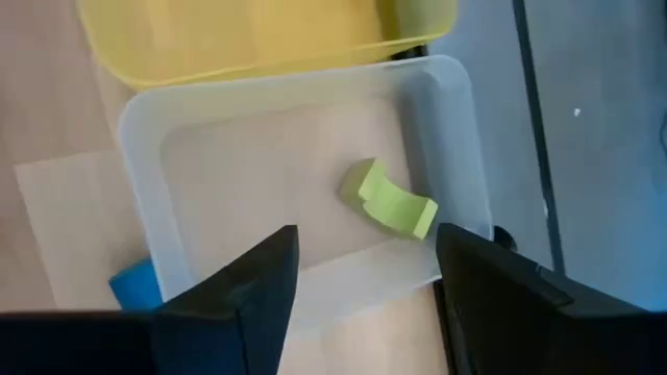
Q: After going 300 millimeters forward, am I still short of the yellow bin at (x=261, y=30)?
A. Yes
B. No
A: B
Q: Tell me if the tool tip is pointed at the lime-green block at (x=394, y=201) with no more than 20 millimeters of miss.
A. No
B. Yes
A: A
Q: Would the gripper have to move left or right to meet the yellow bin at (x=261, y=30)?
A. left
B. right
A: A
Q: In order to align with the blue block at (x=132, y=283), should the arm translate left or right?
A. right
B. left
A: B
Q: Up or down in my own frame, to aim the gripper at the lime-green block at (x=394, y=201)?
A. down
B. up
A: A
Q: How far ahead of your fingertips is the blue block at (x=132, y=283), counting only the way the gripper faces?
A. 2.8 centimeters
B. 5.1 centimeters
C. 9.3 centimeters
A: B
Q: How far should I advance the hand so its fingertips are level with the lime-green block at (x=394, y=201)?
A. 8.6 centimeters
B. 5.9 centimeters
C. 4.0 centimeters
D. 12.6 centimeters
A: D
